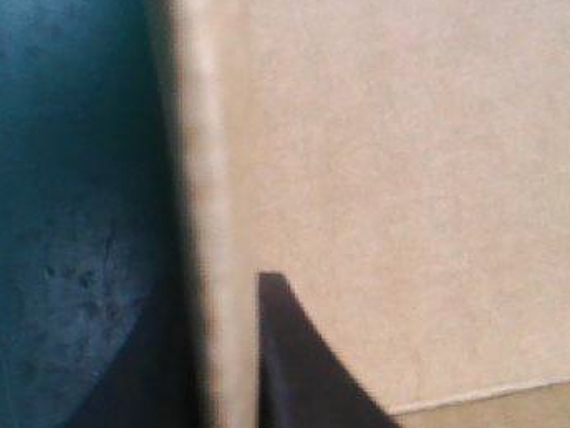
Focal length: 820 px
Measured from the camera, the spot at pixel (219, 393) is 4 inches away.
The spot at pixel (73, 307) is at a depth of 8 inches.
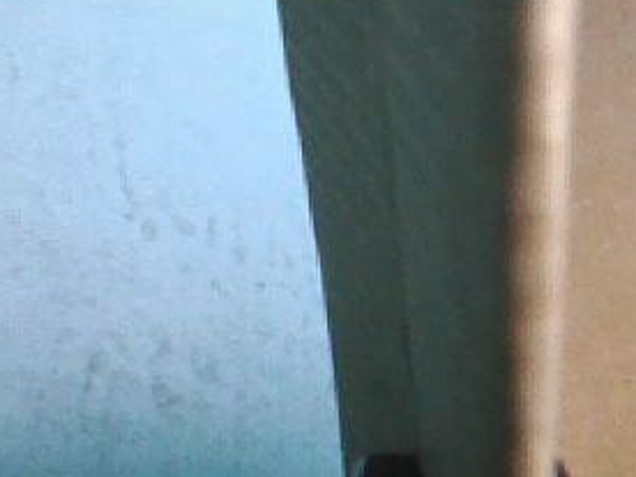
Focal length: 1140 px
Measured from the camera, the spot at pixel (263, 466) is 13 inches away.
The spot at pixel (259, 132) is at a depth of 14 inches.
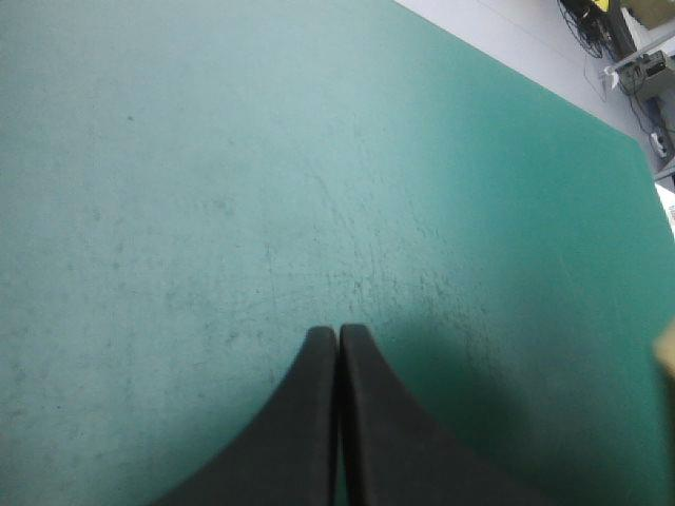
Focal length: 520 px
Measured from the camera, the spot at pixel (606, 99) is 131 inches away.
The spot at pixel (332, 134) is at a depth of 16 inches.
